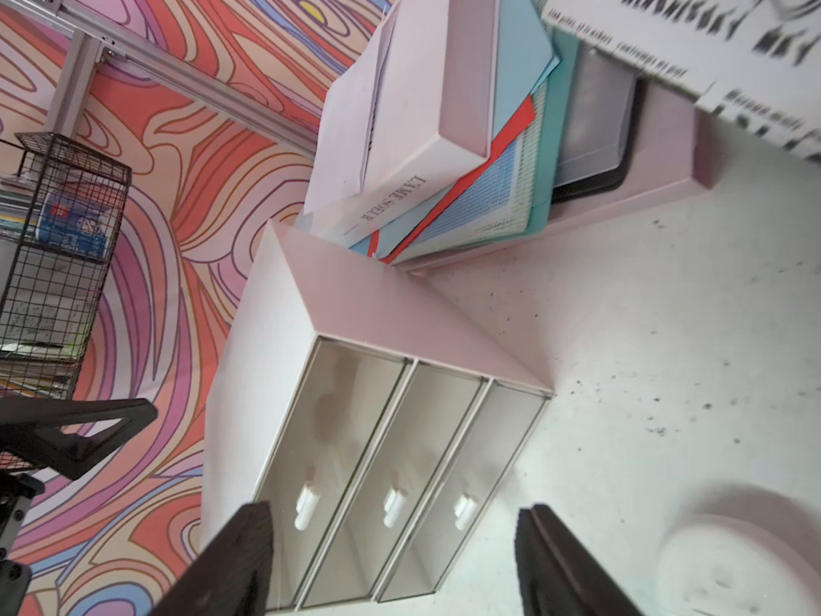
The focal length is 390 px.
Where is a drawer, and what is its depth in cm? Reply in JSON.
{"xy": [509, 406], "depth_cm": 21.0}
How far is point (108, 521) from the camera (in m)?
0.601
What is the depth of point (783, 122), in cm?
11.5
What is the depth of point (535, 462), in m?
0.220
